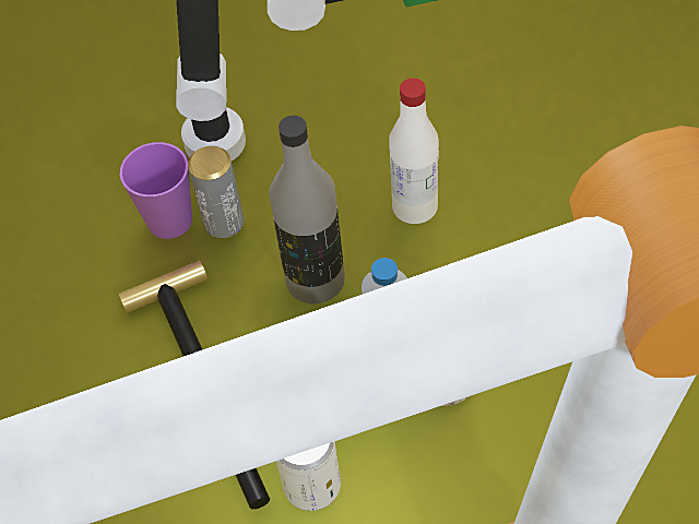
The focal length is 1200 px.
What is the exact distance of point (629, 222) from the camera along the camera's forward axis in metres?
0.67

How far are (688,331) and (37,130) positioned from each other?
48.39 inches

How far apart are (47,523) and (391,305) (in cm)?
24.2

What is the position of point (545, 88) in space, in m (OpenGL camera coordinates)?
(0.274, 0.242, -1.685)

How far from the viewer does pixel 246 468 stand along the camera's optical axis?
718 millimetres

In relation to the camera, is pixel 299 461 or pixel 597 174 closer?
pixel 597 174

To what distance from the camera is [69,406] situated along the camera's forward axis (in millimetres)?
717

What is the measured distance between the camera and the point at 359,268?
5.046 ft

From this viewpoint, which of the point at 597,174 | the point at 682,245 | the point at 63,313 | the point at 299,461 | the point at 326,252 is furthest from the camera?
the point at 63,313

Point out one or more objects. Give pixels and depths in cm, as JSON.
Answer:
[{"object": "bottle", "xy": [306, 219], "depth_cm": 136.1}, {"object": "cup", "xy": [155, 178], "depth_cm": 157.1}, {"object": "can", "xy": [216, 191], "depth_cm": 148.7}]

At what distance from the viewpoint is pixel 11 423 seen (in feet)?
2.38

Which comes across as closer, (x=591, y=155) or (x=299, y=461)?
(x=299, y=461)

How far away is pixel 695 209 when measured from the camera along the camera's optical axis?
660 mm

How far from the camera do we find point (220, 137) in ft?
5.31

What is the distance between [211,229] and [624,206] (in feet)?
3.09

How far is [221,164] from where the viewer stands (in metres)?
1.47

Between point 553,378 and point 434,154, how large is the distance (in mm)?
306

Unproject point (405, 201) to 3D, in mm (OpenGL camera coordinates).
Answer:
(72, 77, -1534)
